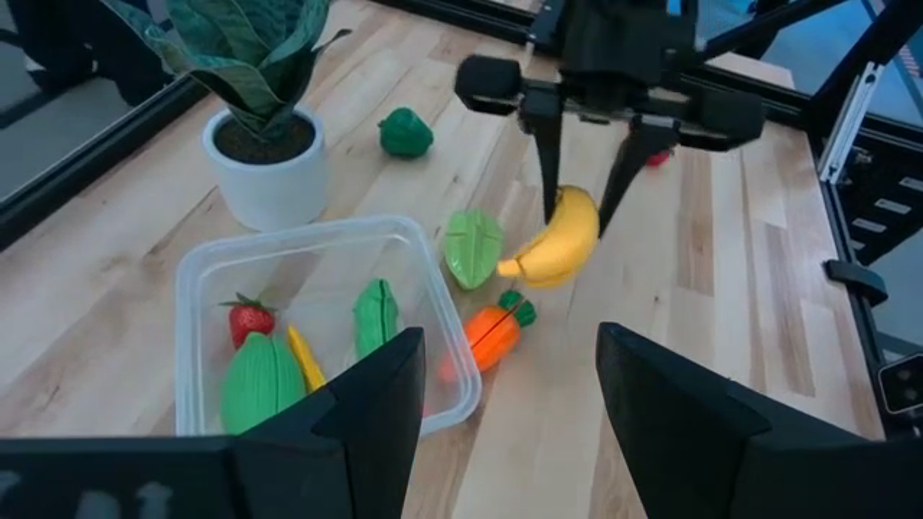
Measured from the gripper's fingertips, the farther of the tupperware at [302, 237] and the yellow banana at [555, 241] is the tupperware.
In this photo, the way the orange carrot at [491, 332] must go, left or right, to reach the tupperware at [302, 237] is left.
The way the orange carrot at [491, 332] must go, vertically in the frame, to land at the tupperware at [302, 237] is up.
